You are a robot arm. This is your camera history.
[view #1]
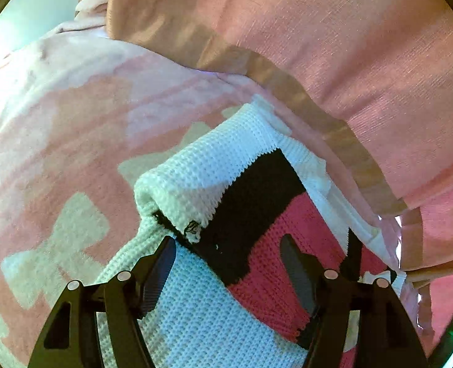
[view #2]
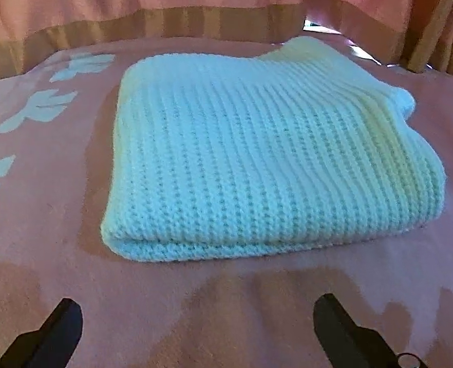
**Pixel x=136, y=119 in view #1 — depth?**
roughly 16.4 cm

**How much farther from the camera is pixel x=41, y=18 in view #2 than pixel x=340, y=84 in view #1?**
21.2 cm

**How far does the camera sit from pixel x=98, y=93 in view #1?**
roughly 15.4 cm

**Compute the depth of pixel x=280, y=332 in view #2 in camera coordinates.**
roughly 14.8 cm

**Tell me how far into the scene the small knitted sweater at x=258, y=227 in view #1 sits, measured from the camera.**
roughly 13.3 cm

